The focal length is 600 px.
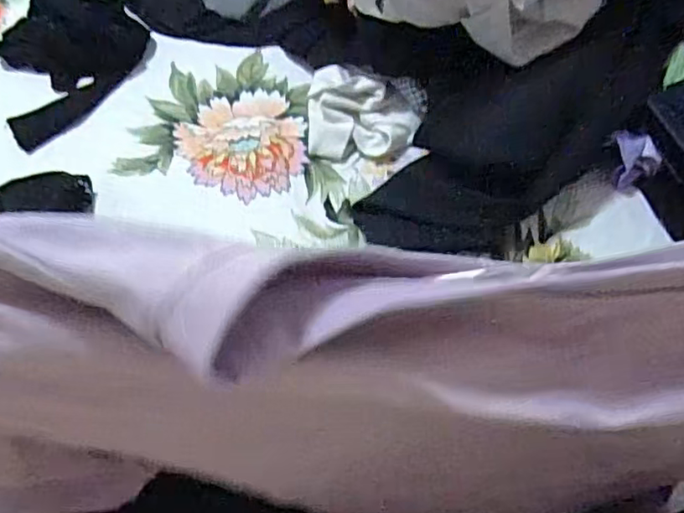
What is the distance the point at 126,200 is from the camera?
666 mm

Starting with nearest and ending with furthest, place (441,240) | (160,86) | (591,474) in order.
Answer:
1. (591,474)
2. (441,240)
3. (160,86)

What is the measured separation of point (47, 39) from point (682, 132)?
761 millimetres

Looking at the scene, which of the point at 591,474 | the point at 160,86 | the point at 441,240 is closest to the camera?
the point at 591,474

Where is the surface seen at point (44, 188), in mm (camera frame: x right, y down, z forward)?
(-321, -74, 652)

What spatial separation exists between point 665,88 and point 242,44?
1.657ft

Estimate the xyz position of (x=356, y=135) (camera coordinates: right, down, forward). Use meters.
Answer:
(0.017, -0.140, 0.697)

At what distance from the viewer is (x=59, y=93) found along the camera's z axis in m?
0.74

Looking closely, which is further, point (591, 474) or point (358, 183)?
point (358, 183)

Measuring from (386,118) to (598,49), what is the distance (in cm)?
23.3

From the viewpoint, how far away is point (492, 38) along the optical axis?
62.2 cm

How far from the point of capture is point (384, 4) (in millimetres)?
631

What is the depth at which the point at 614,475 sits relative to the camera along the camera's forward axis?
1.428 feet

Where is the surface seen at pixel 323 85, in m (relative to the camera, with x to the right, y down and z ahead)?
(-0.022, -0.200, 0.706)

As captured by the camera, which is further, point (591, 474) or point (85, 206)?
point (85, 206)

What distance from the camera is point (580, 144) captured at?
2.104 ft

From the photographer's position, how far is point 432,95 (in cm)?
68.6

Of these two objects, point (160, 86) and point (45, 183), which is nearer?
point (45, 183)

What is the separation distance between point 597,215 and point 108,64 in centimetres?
61.5

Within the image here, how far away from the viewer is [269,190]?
2.204 ft

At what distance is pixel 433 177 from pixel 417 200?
34 mm

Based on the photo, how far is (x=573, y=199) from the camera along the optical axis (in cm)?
65.3

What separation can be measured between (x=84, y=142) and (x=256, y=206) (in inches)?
8.77
